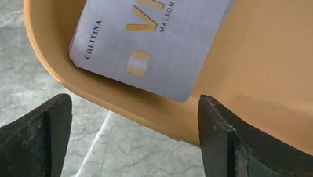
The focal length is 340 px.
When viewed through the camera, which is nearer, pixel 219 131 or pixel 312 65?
pixel 219 131

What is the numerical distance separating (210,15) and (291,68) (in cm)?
6.4

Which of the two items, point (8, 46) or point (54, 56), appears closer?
point (54, 56)

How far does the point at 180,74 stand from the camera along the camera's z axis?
14.9 cm

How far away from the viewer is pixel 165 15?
0.141 m

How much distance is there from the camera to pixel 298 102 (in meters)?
0.185

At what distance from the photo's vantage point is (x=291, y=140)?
0.633 ft

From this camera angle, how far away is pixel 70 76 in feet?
0.468

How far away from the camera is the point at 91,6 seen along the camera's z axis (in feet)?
0.457

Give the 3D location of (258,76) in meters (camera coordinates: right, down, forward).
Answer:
(0.053, -0.007, 0.180)

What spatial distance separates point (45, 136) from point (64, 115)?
27 millimetres

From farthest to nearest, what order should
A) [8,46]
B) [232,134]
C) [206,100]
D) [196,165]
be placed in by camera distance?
[196,165], [8,46], [206,100], [232,134]

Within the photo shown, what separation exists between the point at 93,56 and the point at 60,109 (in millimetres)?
28

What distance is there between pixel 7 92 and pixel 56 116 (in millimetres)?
74

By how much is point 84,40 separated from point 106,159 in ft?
0.270

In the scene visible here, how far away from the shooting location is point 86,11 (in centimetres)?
14.0

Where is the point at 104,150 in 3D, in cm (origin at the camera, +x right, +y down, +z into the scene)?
(-3.0, 3.5, 19.6)

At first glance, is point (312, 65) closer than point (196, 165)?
Yes

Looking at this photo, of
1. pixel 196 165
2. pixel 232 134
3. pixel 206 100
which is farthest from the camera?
pixel 196 165

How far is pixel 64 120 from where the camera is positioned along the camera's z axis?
138 mm

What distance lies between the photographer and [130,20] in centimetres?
14.1

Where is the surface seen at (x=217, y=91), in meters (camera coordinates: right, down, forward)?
(0.032, 0.001, 0.184)

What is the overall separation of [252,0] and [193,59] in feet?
0.156
